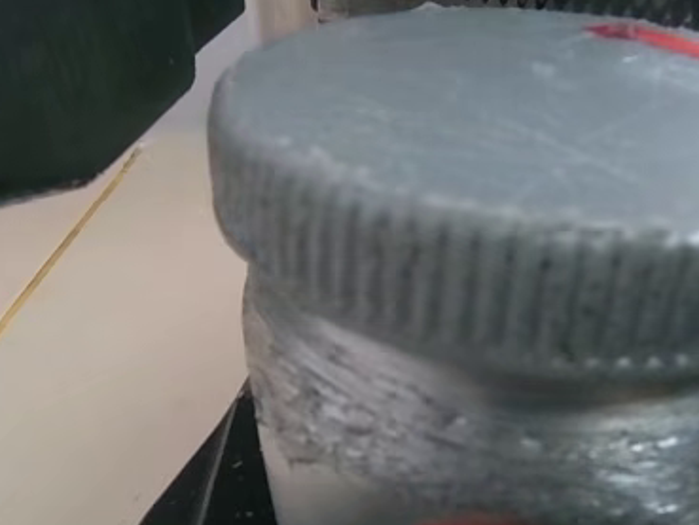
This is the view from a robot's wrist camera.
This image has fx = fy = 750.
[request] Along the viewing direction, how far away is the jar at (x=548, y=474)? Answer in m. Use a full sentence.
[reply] The depth at the jar at (x=548, y=474) is 0.051 meters.
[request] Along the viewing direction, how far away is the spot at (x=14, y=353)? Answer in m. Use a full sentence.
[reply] The depth at the spot at (x=14, y=353) is 0.369 meters.
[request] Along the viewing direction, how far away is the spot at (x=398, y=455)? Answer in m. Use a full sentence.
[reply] The depth at the spot at (x=398, y=455) is 0.053 meters.
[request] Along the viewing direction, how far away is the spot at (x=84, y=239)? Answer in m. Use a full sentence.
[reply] The depth at the spot at (x=84, y=239) is 0.472 meters.
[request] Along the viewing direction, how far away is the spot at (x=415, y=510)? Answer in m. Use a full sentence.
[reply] The depth at the spot at (x=415, y=510) is 0.053 meters.
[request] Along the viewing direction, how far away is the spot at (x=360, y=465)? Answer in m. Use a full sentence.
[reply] The depth at the spot at (x=360, y=465) is 0.054 meters.
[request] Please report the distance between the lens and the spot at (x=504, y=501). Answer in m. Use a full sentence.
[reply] The depth of the spot at (x=504, y=501) is 0.051 meters.
